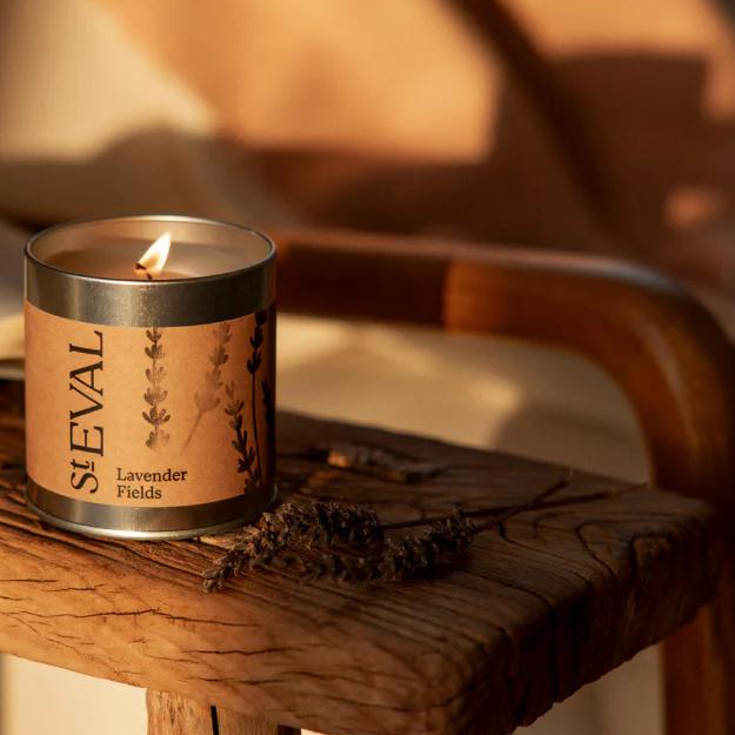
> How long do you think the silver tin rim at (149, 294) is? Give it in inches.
2.9 inches
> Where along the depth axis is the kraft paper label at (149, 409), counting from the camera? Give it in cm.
72.0 centimeters
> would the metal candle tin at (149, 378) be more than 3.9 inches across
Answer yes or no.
no
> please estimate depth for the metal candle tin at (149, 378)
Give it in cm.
71.9 centimeters
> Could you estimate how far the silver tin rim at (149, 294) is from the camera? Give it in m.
0.713 meters
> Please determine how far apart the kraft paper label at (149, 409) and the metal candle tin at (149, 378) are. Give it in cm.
0.9 centimeters
